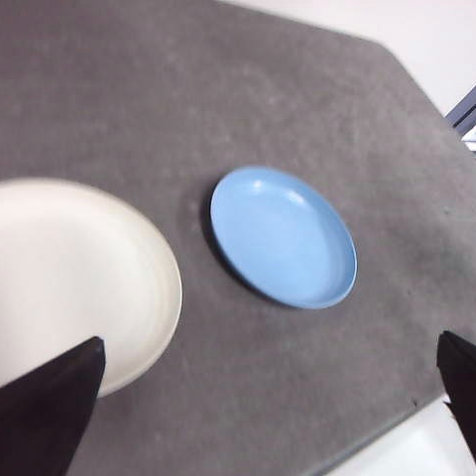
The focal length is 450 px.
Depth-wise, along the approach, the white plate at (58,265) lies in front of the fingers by 257 mm.
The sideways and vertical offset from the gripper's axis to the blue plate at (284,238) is 12 mm to the right and 123 mm down.
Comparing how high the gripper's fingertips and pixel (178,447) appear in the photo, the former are higher.
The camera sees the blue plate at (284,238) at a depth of 554 mm.
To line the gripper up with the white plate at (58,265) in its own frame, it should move 189 mm to the left and 89 mm down.
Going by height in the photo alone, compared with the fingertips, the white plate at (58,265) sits higher.
